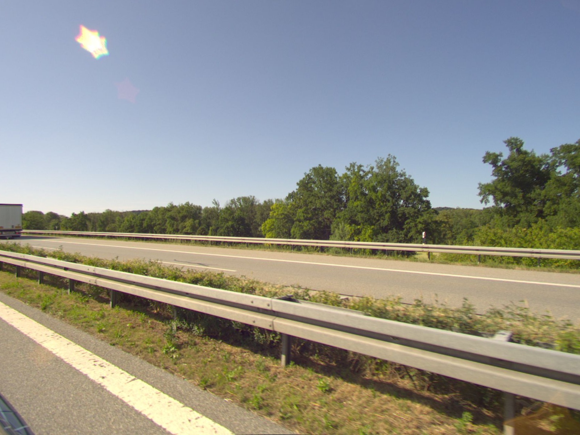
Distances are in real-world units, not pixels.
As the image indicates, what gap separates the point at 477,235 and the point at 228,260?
13.6 metres

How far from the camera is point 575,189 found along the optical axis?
160ft

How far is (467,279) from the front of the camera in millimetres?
11182

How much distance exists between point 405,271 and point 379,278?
2.10 metres

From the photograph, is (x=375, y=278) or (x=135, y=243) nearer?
(x=375, y=278)

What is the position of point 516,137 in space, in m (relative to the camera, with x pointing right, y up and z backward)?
(32.83, 11.21, -53.49)

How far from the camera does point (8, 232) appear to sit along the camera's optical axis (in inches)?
1505

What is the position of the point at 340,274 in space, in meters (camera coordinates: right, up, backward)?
(1.71, -1.89, -12.46)

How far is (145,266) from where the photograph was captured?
14.9 m

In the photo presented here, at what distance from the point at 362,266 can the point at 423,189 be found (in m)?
70.0

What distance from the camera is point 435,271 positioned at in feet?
42.7

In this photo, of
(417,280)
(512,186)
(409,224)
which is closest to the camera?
(417,280)

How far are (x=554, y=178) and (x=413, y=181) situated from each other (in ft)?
83.8

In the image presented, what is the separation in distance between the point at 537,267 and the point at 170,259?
15679 mm

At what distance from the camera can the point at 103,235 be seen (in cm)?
3791

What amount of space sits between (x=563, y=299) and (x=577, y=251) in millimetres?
5863

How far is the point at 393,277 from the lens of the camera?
454 inches

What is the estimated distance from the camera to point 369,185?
261 ft

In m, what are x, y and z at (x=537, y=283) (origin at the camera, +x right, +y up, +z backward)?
(6.90, -1.79, -10.31)

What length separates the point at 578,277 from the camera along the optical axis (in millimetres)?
11307

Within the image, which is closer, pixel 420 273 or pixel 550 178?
pixel 420 273

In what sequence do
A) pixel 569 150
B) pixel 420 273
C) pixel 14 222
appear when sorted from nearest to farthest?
pixel 420 273 < pixel 14 222 < pixel 569 150

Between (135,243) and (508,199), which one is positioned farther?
(508,199)
